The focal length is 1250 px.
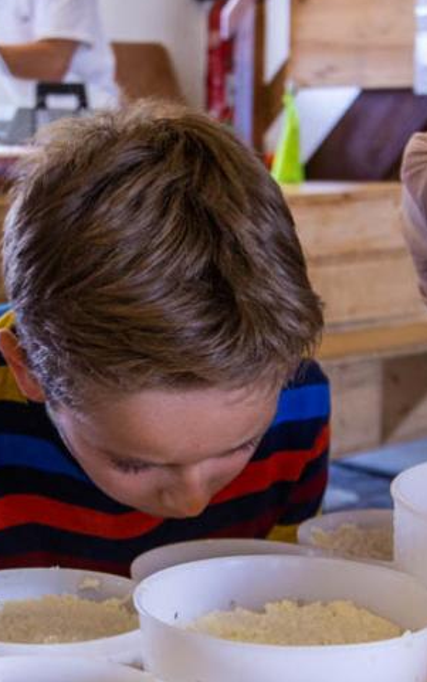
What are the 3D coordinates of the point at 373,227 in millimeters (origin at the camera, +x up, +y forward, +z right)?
(263, 2947, 373)

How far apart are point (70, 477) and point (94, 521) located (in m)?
0.05

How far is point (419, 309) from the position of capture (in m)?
3.10

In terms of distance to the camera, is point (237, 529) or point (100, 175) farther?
point (237, 529)

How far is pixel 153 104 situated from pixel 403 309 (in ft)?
6.71

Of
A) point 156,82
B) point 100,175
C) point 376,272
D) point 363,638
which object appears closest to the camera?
point 363,638

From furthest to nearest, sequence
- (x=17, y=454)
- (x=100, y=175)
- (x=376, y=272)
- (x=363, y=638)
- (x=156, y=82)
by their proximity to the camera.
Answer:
(x=156, y=82)
(x=376, y=272)
(x=17, y=454)
(x=100, y=175)
(x=363, y=638)

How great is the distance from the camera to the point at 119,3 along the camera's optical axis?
590 centimetres

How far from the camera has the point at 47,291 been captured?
0.98 m

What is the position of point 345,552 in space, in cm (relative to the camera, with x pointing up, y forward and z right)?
(-18, 105, 11)

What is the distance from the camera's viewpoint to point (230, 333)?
3.07ft

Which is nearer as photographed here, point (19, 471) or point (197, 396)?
point (197, 396)

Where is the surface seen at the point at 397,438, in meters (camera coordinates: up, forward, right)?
(-0.25, 3.15, 0.46)

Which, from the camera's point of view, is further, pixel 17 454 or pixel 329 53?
pixel 329 53

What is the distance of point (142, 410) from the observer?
37.4 inches

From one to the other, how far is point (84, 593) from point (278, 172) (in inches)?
118

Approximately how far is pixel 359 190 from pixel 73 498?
181 centimetres

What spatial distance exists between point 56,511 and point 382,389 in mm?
1839

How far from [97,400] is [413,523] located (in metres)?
0.26

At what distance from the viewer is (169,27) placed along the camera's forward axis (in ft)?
20.2

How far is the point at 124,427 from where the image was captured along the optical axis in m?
0.96

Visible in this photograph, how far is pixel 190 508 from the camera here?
40.2 inches

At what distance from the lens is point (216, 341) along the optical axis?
3.06ft
